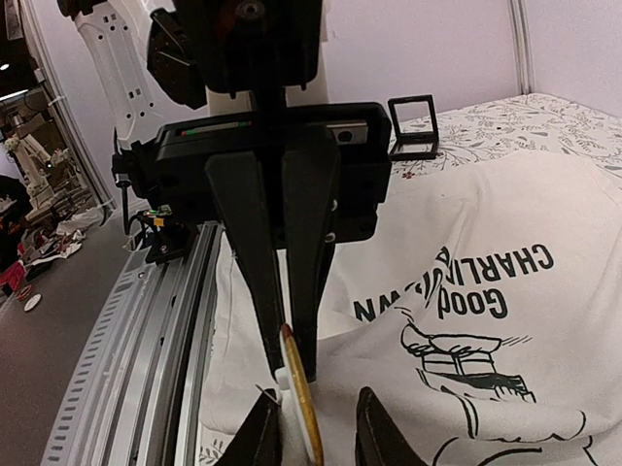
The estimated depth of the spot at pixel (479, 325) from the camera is 20.2 centimeters.
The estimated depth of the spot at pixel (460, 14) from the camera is 55.3 centimeters.
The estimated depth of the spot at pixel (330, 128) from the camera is 12.9 centimeters.
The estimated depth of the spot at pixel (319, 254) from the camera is 10.3 centimeters.
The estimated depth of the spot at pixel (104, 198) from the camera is 65.9 centimeters.
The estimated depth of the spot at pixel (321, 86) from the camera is 13.6 centimeters.
